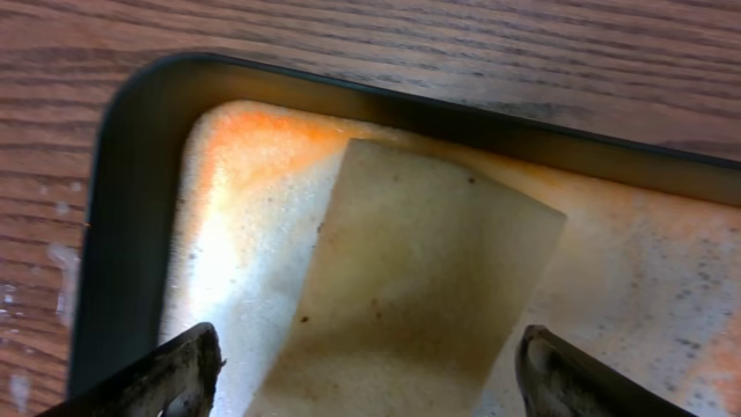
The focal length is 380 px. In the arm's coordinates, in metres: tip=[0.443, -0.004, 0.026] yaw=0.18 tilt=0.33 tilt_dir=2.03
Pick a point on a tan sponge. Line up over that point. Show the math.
Tan sponge: pixel (418, 278)
Where the gripper would land: (371, 322)
Gap right in the picture ~ 0.014 m
Gap up in the picture ~ 0.013 m
Picture right, in the arm's axes = (cos(yaw), sin(yaw)) = (cos(0.18), sin(0.18)) = (0.984, 0.179)
Picture up, in the arm's axes = (-sin(yaw), cos(yaw)) = (-0.179, 0.984)
Move = gap right * picture right + gap up * picture up = 0.014 * (0.984, 0.179) + 0.013 * (-0.179, 0.984) = (0.011, 0.015) m
New position = tip + move = (0.443, -0.004) + (0.011, 0.015) = (0.454, 0.011) m
Distance to move = sqrt(0.011**2 + 0.015**2) = 0.019 m
Lined up before the move (within 0.02 m)? 0.019 < 0.02, so yes
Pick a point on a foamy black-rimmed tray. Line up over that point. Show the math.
Foamy black-rimmed tray: pixel (138, 174)
Where the gripper would land: (371, 322)
Gap right in the picture ~ -0.060 m
Gap up in the picture ~ 0.042 m
Picture right, in the arm's axes = (cos(yaw), sin(yaw)) = (cos(0.18), sin(0.18)) = (0.984, 0.179)
Picture up, in the arm's axes = (-sin(yaw), cos(yaw)) = (-0.179, 0.984)
Move = gap right * picture right + gap up * picture up = -0.060 * (0.984, 0.179) + 0.042 * (-0.179, 0.984) = (-0.067, 0.031) m
New position = tip + move = (0.443, -0.004) + (-0.067, 0.031) = (0.376, 0.027) m
Distance to move = sqrt((-0.067)**2 + 0.031**2) = 0.074 m
Lined up before the move (within 0.02 m)? 0.074 >= 0.02, so no
